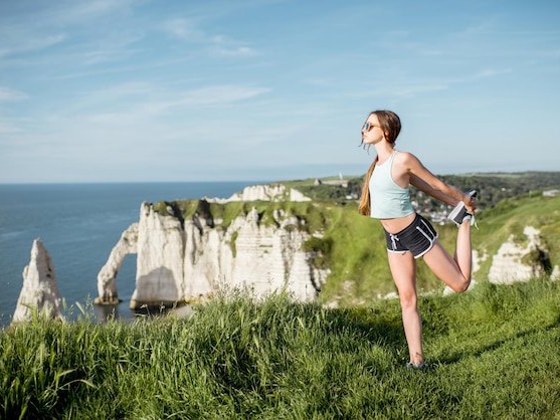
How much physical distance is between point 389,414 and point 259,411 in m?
1.20

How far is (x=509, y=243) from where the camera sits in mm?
35668

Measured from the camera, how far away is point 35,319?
5.19 meters

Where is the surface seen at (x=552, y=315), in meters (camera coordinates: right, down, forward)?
(4.60, 1.78, 7.31)

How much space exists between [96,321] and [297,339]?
256 cm

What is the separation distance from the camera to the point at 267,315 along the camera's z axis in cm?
605

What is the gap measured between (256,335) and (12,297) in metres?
70.9

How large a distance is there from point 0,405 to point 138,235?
238ft

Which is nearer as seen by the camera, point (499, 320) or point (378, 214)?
point (378, 214)

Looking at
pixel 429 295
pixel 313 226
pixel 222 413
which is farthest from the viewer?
pixel 313 226

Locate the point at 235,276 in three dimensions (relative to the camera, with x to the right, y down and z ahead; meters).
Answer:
(-6.07, 9.19, 60.16)

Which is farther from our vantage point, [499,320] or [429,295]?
[429,295]

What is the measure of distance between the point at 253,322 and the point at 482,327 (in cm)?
441

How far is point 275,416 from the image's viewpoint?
3946 millimetres

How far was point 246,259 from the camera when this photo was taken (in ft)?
194

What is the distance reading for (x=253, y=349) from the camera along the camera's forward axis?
5.11 m

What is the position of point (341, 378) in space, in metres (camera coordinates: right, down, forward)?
(0.64, 1.76, 4.55)

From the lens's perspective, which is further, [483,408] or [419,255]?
[419,255]

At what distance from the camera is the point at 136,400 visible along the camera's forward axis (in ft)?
14.0

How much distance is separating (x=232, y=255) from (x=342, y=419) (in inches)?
2297

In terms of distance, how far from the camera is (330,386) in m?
4.33

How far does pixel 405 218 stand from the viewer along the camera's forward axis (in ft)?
17.8

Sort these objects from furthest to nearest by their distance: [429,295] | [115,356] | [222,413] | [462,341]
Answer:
[429,295] → [462,341] → [115,356] → [222,413]
